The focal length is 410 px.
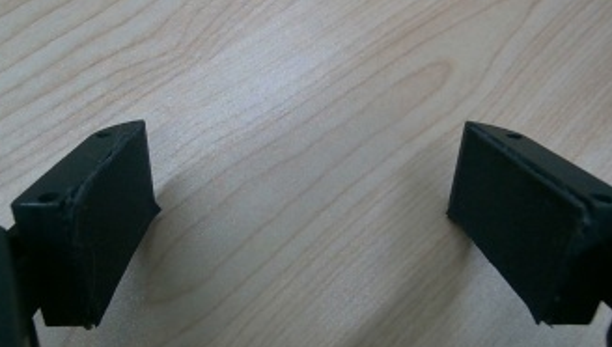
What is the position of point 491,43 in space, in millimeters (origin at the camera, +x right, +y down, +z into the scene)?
(60, -42, 133)

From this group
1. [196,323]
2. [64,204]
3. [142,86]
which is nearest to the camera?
[64,204]

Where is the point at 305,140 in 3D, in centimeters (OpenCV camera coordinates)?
(0.0, -0.9, 11.5)

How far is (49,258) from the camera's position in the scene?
6.1cm

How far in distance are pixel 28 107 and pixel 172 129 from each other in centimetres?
4.4

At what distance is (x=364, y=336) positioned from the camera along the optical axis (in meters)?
0.097

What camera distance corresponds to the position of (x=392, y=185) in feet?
0.367

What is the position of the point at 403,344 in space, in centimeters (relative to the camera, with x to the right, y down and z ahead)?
(2.3, 4.0, 9.7)

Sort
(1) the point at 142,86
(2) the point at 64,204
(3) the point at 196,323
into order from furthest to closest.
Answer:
(1) the point at 142,86 → (3) the point at 196,323 → (2) the point at 64,204

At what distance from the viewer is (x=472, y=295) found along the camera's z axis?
0.103m

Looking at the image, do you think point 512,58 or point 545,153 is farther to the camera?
point 512,58

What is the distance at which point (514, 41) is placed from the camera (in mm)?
134

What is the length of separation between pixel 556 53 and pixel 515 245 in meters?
0.087

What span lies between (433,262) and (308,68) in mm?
66

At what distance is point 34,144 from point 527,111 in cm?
14.3

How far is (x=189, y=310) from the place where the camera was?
9.6 centimetres

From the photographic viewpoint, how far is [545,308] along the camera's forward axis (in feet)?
0.233

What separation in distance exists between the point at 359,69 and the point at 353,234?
0.051 metres

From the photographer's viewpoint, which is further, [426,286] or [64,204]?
[426,286]

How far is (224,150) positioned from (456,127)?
0.067m

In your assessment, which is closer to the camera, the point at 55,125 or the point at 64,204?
the point at 64,204

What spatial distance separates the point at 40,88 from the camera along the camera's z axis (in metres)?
0.115

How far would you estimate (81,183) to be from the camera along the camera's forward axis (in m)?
0.064
